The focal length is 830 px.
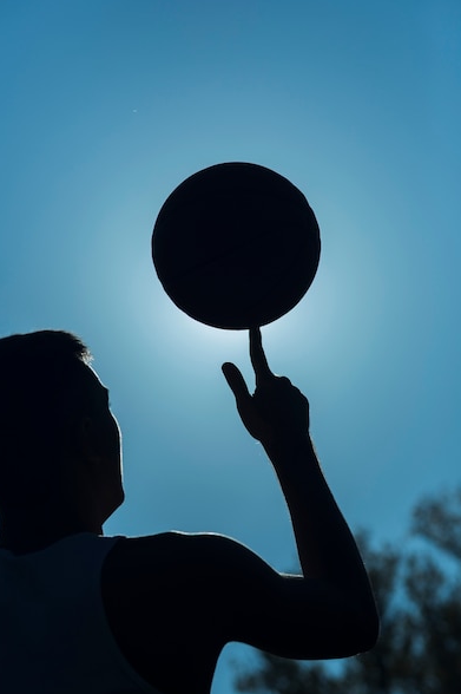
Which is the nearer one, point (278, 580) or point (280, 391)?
point (278, 580)

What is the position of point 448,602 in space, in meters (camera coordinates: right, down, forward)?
(4.95, 5.79, 18.80)

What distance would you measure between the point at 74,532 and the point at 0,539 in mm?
212

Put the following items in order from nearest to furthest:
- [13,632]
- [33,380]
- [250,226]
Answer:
[13,632] → [33,380] → [250,226]

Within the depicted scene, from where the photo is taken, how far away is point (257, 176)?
12.5ft

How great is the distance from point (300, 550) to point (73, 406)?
706 millimetres

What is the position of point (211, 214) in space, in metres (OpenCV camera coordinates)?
(-0.08, -0.59, 3.69)

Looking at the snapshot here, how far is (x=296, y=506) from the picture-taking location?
2.10 meters

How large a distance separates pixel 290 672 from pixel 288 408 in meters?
18.2

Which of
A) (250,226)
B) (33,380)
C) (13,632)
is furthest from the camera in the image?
(250,226)

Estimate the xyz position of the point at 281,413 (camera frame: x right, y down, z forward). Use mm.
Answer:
(141, 185, 2305)

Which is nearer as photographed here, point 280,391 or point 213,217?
point 280,391

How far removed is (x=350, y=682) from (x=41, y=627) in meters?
18.3

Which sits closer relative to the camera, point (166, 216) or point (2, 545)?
point (2, 545)

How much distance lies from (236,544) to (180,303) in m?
1.89

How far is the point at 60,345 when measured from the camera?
2338mm

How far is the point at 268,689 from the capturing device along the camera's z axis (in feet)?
62.2

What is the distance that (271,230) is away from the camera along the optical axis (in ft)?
12.0

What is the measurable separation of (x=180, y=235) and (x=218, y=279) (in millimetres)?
305

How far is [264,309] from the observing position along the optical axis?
3409 mm

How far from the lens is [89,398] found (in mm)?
2274

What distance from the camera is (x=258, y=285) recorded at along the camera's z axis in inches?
137

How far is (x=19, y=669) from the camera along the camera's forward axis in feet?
5.96
